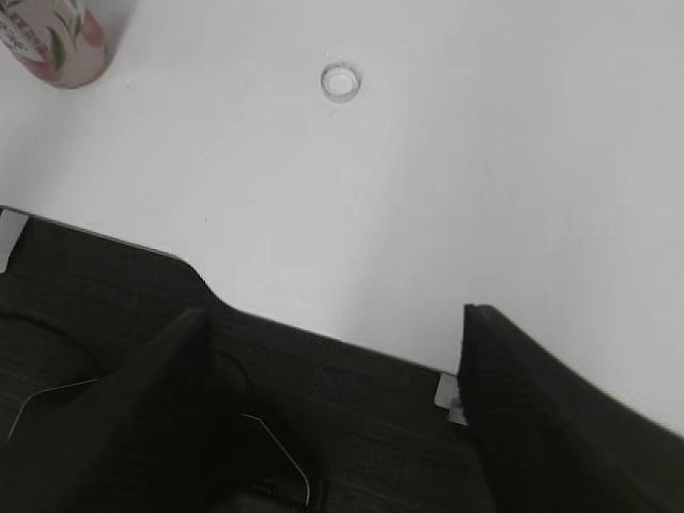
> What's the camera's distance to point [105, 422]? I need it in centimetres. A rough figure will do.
7 centimetres
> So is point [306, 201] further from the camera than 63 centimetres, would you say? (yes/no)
no
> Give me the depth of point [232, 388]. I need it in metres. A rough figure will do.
1.05 metres
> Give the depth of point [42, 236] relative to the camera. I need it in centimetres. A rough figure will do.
116 centimetres
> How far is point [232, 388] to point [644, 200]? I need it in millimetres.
869 millimetres
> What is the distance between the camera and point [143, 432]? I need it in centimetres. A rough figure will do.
8 centimetres
